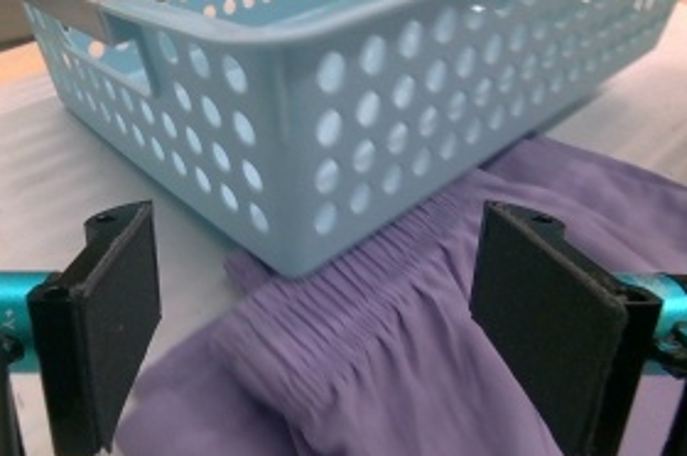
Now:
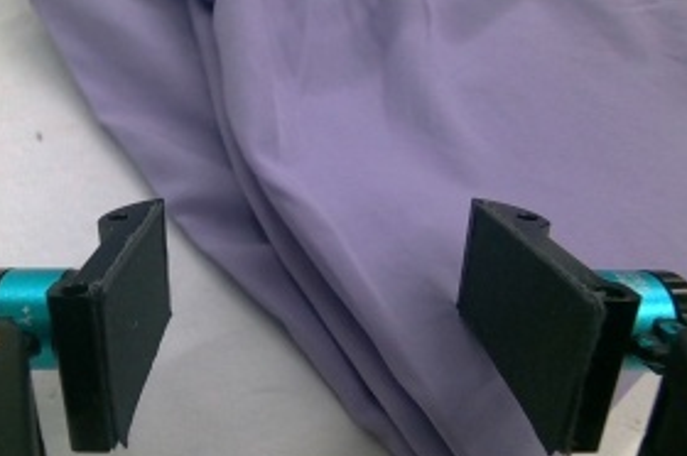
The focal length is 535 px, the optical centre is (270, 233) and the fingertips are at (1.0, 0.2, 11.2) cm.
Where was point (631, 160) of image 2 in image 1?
out of view
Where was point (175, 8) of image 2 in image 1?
[275, 446]
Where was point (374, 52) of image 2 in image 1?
out of view
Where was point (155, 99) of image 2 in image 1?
out of view
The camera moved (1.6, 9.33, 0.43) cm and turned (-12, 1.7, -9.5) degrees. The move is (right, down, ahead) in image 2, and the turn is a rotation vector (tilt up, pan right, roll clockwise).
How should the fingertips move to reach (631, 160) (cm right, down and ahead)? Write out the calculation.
Same point in image 1: out of view, so can't triangulate
Estimated depth ~ 14.1 cm
Right of the camera = (x - centre x) * depth / focal length = (631 - 270) * 14.1 / 535 = 9.5 cm
Down from the camera = (y - centre y) * depth / focal length = (160 - 233) * 14.1 / 535 = -1.9 cm
Offset = (right, down, depth) - fingertips = (9.5, -1.9, 14.1) - (1.0, 0.2, 11.2) = (8.5, -2.1, 2.9) cm
Between the fingers? no
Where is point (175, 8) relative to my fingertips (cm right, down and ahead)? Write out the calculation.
Same point in image 1: (275, 446)
Lens distortion: small
Without the rotation = (275, 446) rotated by (12, -1.7, 9.5) degrees = (235, 322)
Shift in y = 322 - 8 = 314 px
Pixels from centre = 322 - 233 = 89 px
Depth = (focal length * move down - pixels from centre * move ahead) / shift = (535 * 9.33 - 89 * 0.43) / 314 = (4991.55 - 38.27) / 314 = 4953.28 / 314 = 15.8 cm
Right of the camera = (x - centre x) * depth / focal length = (175 - 270) * 15.8 / 535 = -2.8 cm
Down from the camera = (y - centre y) * depth / focal length = (8 - 233) * 15.8 / 535 = -6.6 cm
Offset = (right, down, depth) - fingertips = (-2.8, -6.6, 15.8) - (1.0, 0.2, 11.2) = (-3.8, -6.8, 4.6) cm
Between the fingers? no
